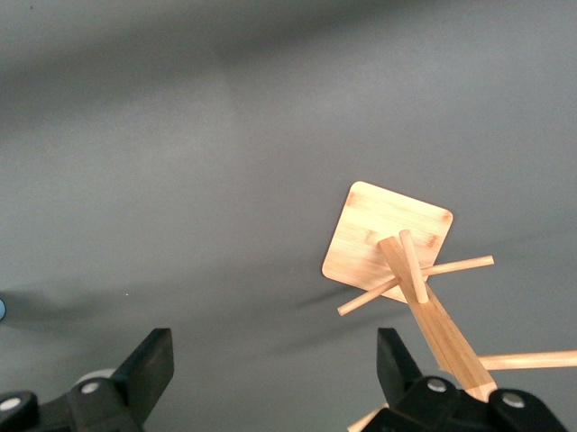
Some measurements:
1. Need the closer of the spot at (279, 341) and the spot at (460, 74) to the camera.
I'd say the spot at (460, 74).
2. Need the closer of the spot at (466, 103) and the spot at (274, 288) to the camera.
I'd say the spot at (466, 103).
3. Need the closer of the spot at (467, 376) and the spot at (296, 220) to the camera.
I'd say the spot at (467, 376).
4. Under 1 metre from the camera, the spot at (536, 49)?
yes
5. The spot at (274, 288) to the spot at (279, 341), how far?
0.097 metres or so.
